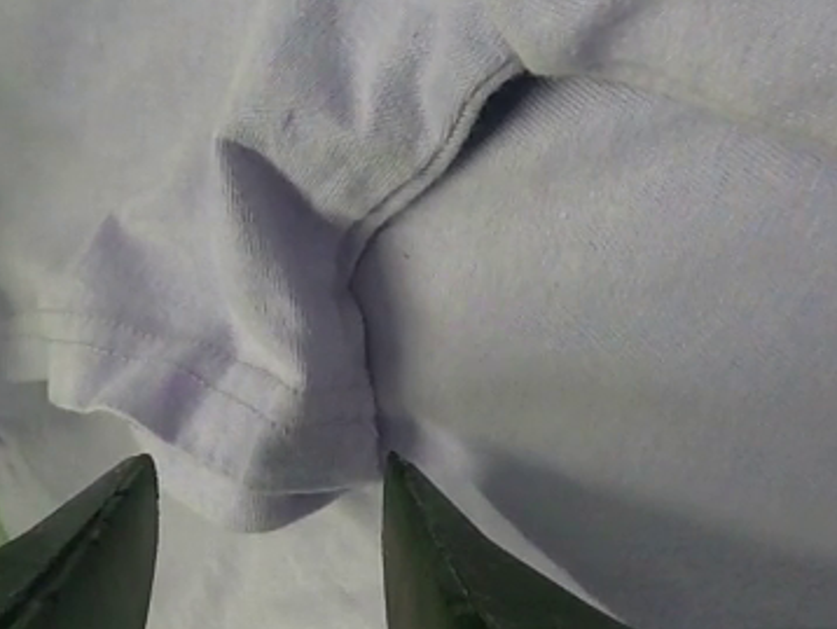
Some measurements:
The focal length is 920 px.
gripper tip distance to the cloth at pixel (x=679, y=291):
0.069 m
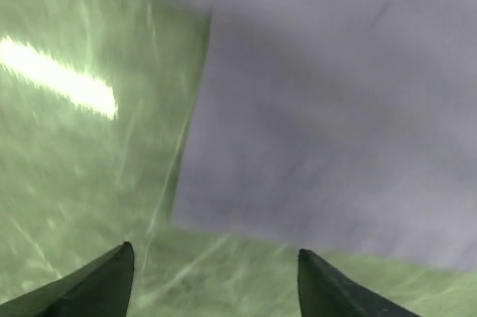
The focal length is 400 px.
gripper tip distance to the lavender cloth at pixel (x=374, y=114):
0.109 m
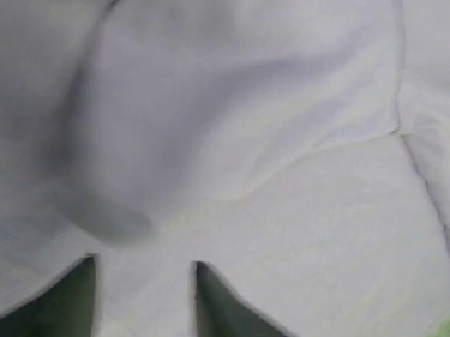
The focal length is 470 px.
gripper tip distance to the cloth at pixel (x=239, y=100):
0.117 m
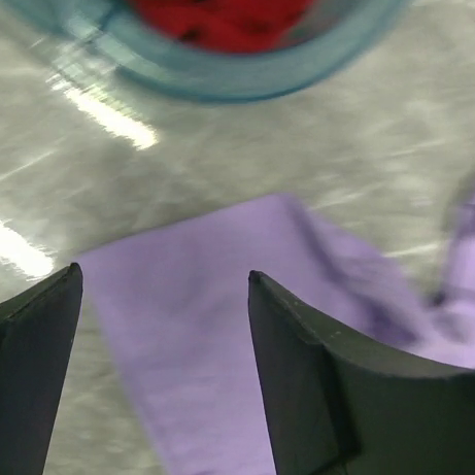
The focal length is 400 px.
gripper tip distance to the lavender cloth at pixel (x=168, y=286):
0.088 m
